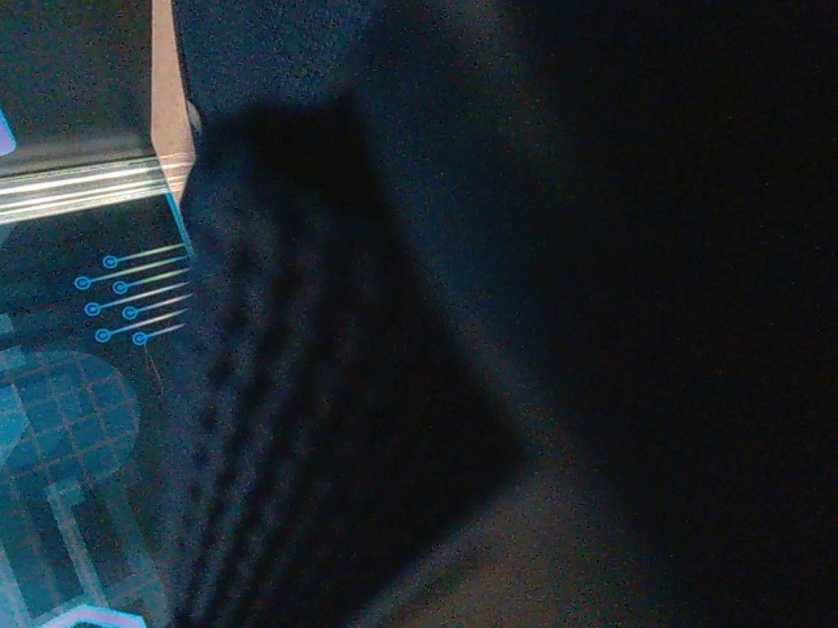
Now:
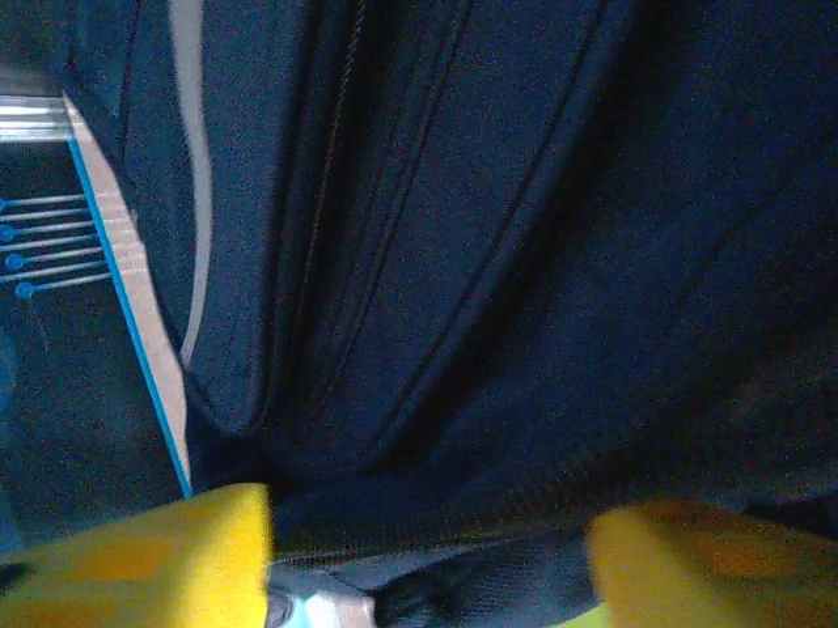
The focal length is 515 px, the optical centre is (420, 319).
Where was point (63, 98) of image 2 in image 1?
[157, 157]
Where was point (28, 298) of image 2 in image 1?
[144, 346]
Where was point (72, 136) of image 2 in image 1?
[168, 190]
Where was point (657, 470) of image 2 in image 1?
moved
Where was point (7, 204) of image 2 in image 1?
[119, 261]
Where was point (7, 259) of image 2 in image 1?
[123, 312]
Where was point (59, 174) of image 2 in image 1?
[159, 227]
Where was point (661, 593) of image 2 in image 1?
on the gripper
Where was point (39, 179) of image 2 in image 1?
[144, 234]
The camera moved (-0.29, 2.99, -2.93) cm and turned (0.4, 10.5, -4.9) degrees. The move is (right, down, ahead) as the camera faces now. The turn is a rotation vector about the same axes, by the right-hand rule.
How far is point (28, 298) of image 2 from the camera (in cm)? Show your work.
In image 1: (144, 346)
Lens distortion: small
Corrected for the turn = (144, 346) rotated by (-0.4, -10.5, 4.9) degrees = (6, 322)
Shift in y = 322 - 298 = 24 px
Pixels from centre = 322 - 319 = 3 px
Depth = (focal length × move down - pixels from centre × move ahead) / shift = (515 × 2.99 - 3 × (-2.93)) / 24 = (1539.85 - (-8.79)) / 24 = 1548.64 / 24 = 64.5 cm
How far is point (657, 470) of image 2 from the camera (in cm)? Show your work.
In image 1: it moved, so can't triangulate
Depth by eye ≈ 7.8 cm
